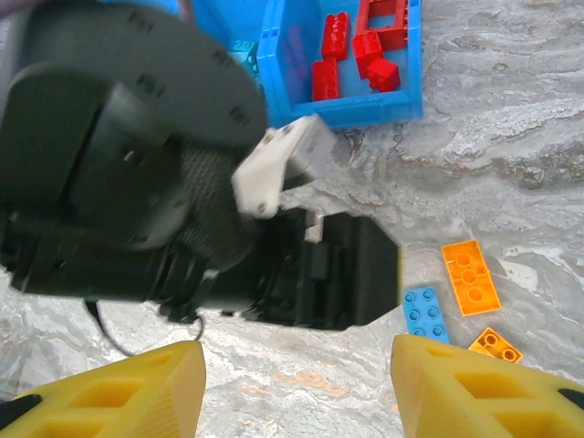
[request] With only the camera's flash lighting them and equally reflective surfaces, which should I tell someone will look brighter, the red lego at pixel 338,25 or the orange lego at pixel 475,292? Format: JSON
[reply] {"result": "the orange lego"}
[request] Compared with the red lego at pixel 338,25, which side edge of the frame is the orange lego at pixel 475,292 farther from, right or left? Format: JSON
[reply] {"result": "left"}
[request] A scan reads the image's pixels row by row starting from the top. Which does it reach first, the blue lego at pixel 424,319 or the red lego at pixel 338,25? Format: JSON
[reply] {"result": "the red lego"}
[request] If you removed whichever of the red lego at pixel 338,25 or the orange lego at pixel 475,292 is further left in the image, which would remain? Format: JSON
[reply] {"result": "the orange lego"}
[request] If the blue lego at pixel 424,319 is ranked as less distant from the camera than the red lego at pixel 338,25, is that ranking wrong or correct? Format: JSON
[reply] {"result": "correct"}
